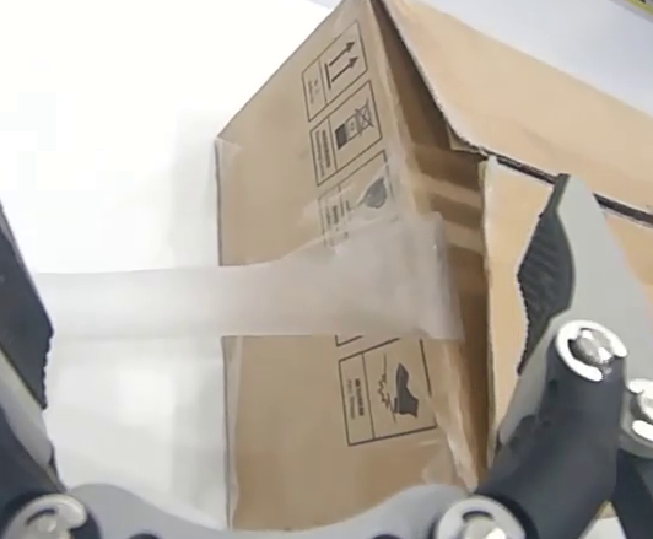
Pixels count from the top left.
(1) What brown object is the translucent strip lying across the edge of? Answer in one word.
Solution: Box
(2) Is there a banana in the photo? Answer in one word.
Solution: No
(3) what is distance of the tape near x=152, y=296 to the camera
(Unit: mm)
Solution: 313
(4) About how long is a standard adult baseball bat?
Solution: A little under a metre
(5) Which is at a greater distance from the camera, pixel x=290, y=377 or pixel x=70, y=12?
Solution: pixel x=70, y=12
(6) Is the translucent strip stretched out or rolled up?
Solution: The translucent strip is stretched out.
